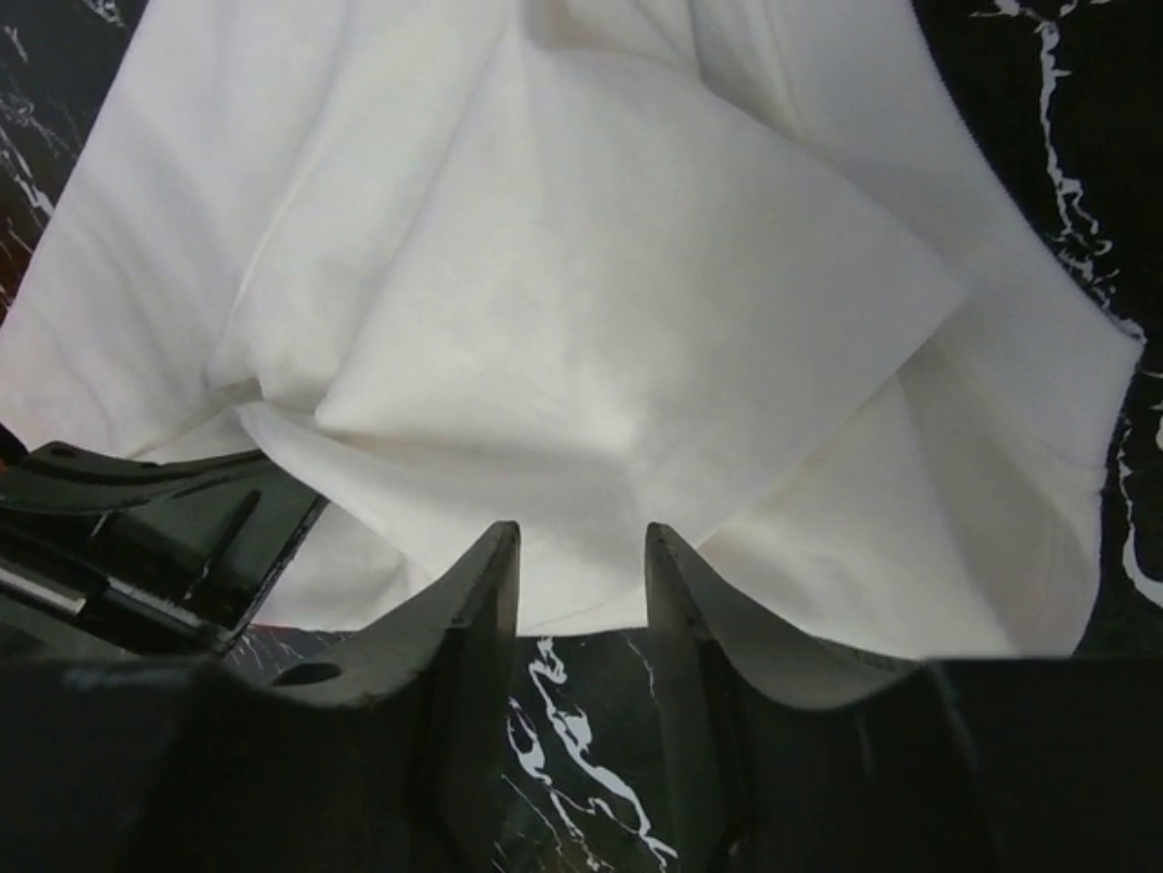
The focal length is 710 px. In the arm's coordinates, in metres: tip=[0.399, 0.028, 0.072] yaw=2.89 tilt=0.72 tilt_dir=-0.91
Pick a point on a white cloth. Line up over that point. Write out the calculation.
White cloth: at (584, 271)
Where the gripper would land: (678, 458)
Offset right in the picture ≈ -0.030 m
Offset up in the picture ≈ 0.043 m
Picture right, in the arm's axes = (cos(yaw), sin(yaw)) = (cos(2.89), sin(2.89)) = (-0.969, 0.249)
Picture up, in the arm's axes = (-sin(yaw), cos(yaw)) = (-0.249, -0.969)
Move = offset right × picture right + offset up × picture up = -0.030 × (-0.969, 0.249) + 0.043 × (-0.249, -0.969) = (0.018, -0.049) m
Target = tip + move = (0.399, 0.028) + (0.018, -0.049) = (0.417, -0.021) m
Length of the move = √(0.018² + (-0.049)²) = 0.052 m
Lined up before moving (within 0.02 m)? 0.052 ≥ 0.02, so no
